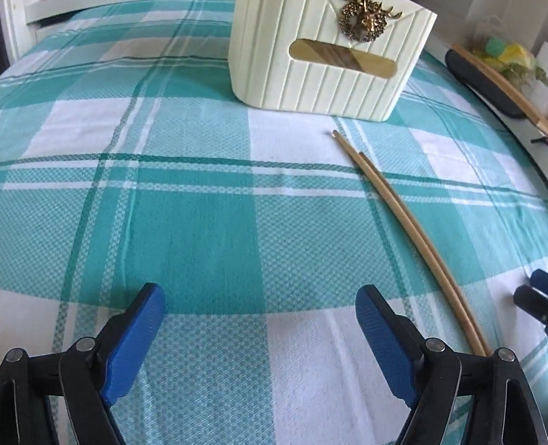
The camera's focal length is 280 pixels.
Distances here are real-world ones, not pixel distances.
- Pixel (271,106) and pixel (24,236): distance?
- Approximately 20.0 cm.
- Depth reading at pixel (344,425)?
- 9.5 cm.
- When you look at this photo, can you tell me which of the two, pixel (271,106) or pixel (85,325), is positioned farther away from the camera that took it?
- Pixel (271,106), it's more distant.
